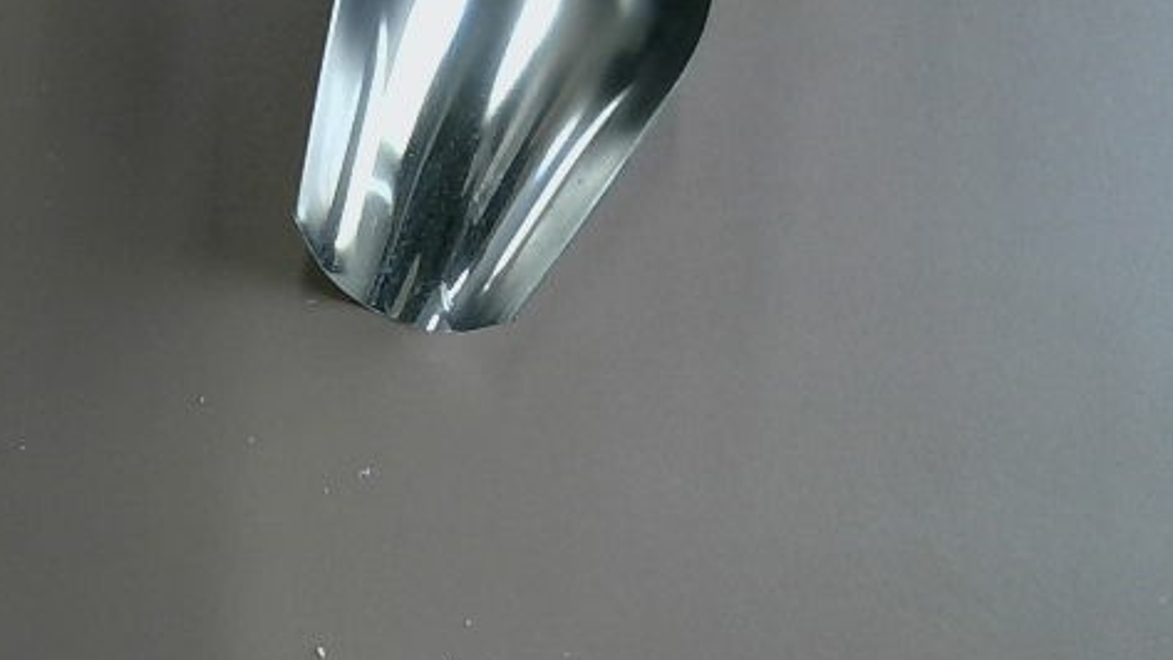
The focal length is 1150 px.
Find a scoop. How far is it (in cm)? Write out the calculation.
Location: (522, 11)
Edge pixels: (327, 39), (658, 105)
Size in pixels = √((658 − 327)² + (105 − 39)²) = 338 px
Real size ≈ 9.2 cm
Distance from the camera = focal length × real size / size in pixels = 1150 × 9.2 / 338 = 31.3 cm
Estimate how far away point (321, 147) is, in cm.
31.4
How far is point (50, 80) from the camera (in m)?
0.34
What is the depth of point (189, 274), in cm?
33.9
